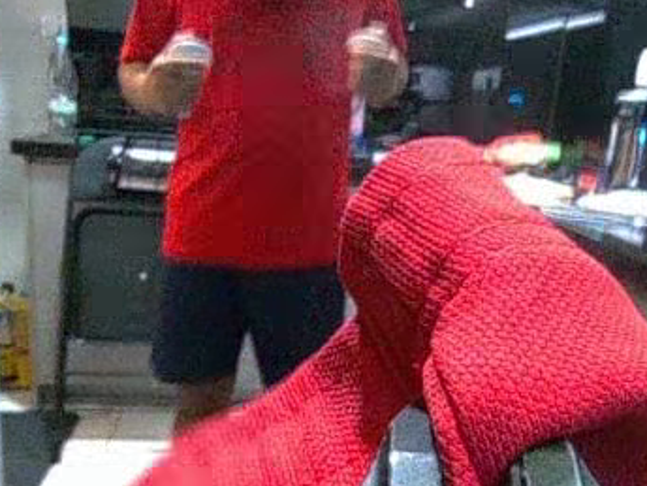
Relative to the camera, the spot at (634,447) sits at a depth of 90 mm.
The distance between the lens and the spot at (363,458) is 113 mm.
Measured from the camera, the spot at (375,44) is 1259 mm away.
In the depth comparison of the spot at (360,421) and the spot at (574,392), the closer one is the spot at (574,392).
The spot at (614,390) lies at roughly 84 mm from the camera.
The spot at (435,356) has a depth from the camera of 90 mm.
